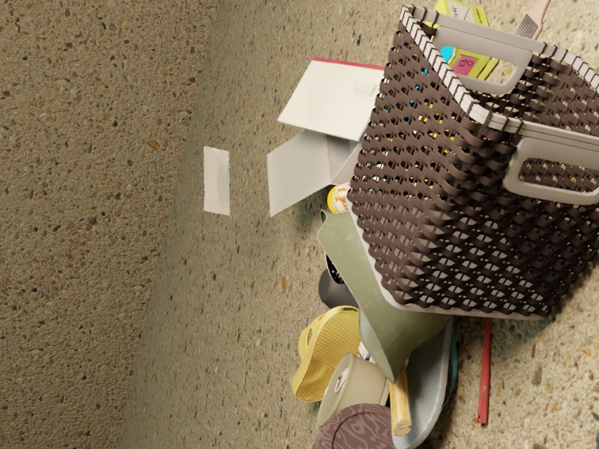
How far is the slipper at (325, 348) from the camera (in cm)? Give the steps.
Opposite edges: (356, 308), (292, 391)
Physical size across the view ≈ 18.9 cm
Apparent size = √((356 - 292)² + (391 - 308)²) = 105 px
Focal length ≈ 730 px
Depth = focal length × physical size / apparent size = 730 × 18.9 / 105 = 131.4 cm
